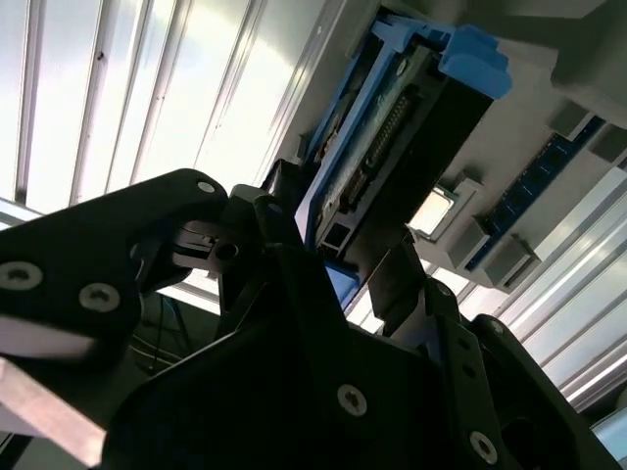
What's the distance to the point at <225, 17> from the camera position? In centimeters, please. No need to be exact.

about 23 cm

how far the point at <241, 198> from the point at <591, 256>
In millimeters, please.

about 313 mm

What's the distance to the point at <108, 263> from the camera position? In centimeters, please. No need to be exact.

about 7 cm

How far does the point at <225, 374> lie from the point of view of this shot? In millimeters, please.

about 67 mm

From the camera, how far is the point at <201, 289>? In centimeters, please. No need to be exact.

about 34 cm

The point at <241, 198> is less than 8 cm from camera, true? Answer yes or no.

no

